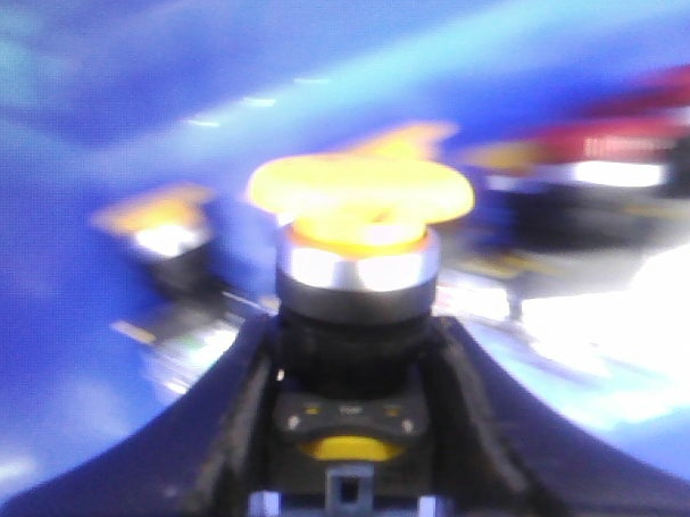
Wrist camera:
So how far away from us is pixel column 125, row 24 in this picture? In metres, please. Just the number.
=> 0.207
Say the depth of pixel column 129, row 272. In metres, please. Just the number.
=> 0.221
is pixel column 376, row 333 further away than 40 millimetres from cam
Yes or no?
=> yes
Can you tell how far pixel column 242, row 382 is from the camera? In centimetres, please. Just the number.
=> 8.9
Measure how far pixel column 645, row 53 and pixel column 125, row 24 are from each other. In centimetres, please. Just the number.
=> 19.3
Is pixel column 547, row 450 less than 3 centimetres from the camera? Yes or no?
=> no
